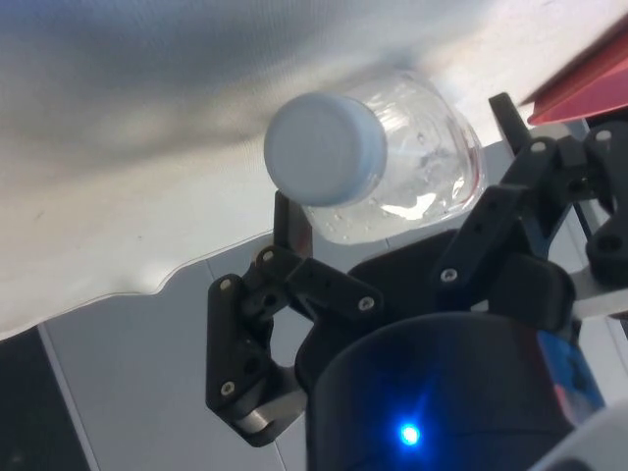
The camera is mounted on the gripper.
camera-to-spot at pixel (171,158) distance (mm) = 241
the spot at pixel (79,300) rearward offset from the spot at pixel (71,90) (mm) = 529
point-to-point distance the spot at pixel (302,68)–the spot at pixel (64,322) (mm) = 1161
the spot at pixel (169,236)–the spot at pixel (71,90) distance (mm) = 307
the spot at pixel (171,158)–the spot at pixel (79,300) distance (mm) = 492
depth diff the spot at pixel (65,300) - the spot at pixel (169,236) (mm) = 171
lens-to-spot at pixel (302,68) distance (mm) = 193
